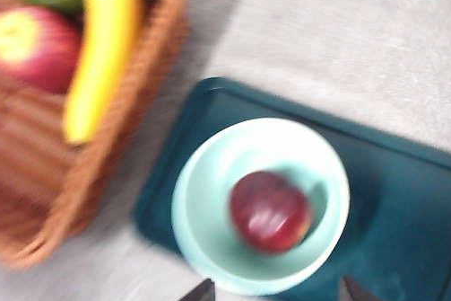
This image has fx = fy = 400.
Which image direction, right or left, takes a centred tool toward the dark tray seen at [424, 204]? Answer: Right
Which side of the photo is the wicker basket seen at [44, 183] not on, right or left? Answer: Right
